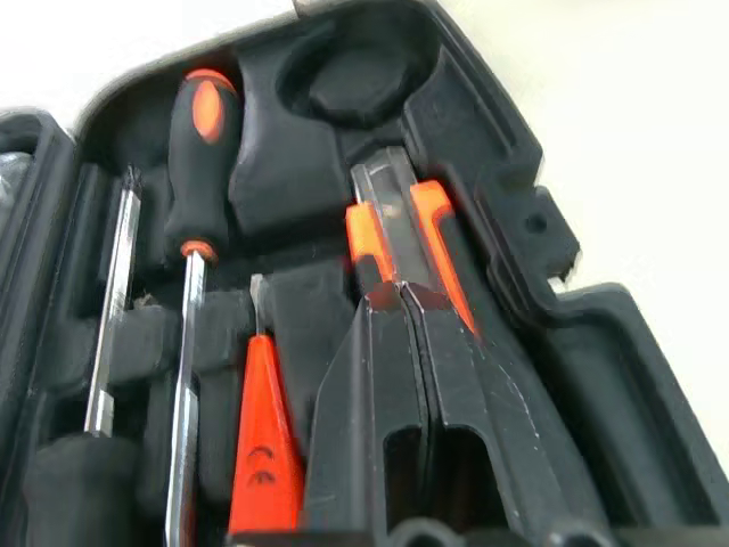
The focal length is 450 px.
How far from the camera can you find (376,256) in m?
0.11

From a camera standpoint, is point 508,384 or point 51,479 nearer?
point 508,384

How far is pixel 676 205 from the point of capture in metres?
0.13

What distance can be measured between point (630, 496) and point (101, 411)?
0.370 ft

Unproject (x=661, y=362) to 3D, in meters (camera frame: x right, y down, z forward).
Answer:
(0.055, 0.016, 0.082)

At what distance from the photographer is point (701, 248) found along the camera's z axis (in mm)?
120

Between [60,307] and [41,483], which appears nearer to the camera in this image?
[41,483]

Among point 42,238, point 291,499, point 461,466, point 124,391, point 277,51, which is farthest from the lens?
point 277,51

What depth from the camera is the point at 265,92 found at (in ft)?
0.51

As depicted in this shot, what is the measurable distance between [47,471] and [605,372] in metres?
0.12

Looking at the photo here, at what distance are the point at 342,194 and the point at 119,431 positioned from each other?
8.4cm

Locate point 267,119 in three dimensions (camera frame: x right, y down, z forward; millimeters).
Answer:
(-32, -51, 147)

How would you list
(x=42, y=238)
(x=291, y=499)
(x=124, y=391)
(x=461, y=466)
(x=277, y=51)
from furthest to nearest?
1. (x=277, y=51)
2. (x=42, y=238)
3. (x=124, y=391)
4. (x=291, y=499)
5. (x=461, y=466)

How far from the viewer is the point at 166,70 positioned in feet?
0.58

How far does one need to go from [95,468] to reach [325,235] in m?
0.08

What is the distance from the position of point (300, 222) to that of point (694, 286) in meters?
0.11

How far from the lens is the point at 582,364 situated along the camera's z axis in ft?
0.29

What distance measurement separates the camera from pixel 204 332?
112 millimetres

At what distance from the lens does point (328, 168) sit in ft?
0.44

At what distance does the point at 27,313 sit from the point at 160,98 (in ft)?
0.33

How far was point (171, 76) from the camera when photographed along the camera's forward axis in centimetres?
17.8

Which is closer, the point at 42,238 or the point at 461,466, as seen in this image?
the point at 461,466

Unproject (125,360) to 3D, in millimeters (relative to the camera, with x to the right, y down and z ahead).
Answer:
(-60, 21, 113)
